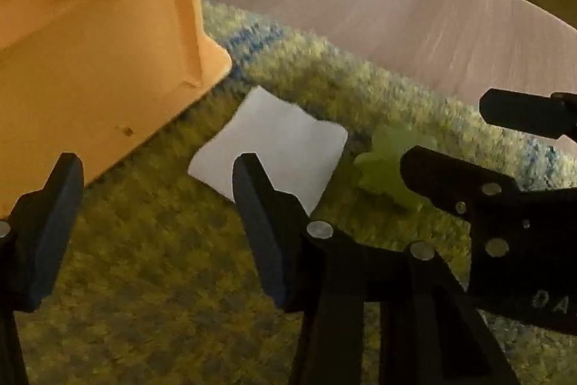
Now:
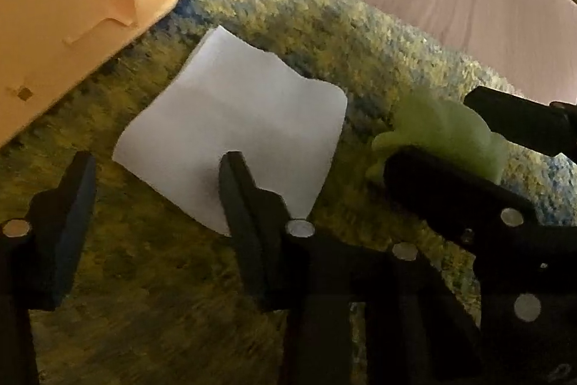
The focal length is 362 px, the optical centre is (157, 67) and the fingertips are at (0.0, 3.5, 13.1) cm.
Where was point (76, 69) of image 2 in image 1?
[162, 116]
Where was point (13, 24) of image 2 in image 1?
[125, 86]
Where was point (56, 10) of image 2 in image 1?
[151, 77]
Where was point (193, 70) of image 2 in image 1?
[240, 116]
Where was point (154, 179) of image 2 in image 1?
[214, 186]
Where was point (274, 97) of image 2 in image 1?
[294, 133]
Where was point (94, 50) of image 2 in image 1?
[174, 104]
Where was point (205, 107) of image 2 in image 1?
[246, 140]
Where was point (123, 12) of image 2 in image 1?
[193, 78]
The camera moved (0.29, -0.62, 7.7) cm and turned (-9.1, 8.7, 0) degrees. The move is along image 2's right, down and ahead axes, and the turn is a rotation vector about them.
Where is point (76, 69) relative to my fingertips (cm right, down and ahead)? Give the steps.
In image 1: (162, 116)
Lens distortion: small
Without the rotation = (162, 116) rotated by (9.1, -8.7, 0) degrees = (107, 58)
Disparity in x = 107 - 76 = 31 px
Pixels from centre = 107 - 157 = -50 px
Depth = (focal length · move right - pixels from centre · move ahead) / disparity = (362 · 0.29 - (-50) · 7.7) / 31 = (104.98 - (-385)) / 31 = 489.98 / 31 = 15.8 cm
Right of the camera = (x - centre x) · depth / focal length = (76 - 157) · 15.8 / 362 = -3.5 cm
Down from the camera = (y - centre y) · depth / focal length = (69 - 67) · 15.8 / 362 = 0.1 cm
From the fingertips = (right, down, depth) - fingertips = (-3.5, 0.1, 15.8) - (0.0, 3.5, 13.1) = (-3.5, -3.4, 2.7) cm
Between the fingers? no
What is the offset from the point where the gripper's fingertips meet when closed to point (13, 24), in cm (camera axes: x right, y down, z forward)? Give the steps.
In image 1: (125, 86)
Lens distortion: too large to triangulate
Estimated depth ≈ 12.6 cm
Right of the camera ≈ -5.3 cm
Down from the camera ≈ -1.6 cm
From the fingertips = (right, down, depth) - fingertips = (-5.3, -1.6, 12.6) - (0.0, 3.5, 13.1) = (-5.3, -5.1, -0.5) cm
Between the fingers? no
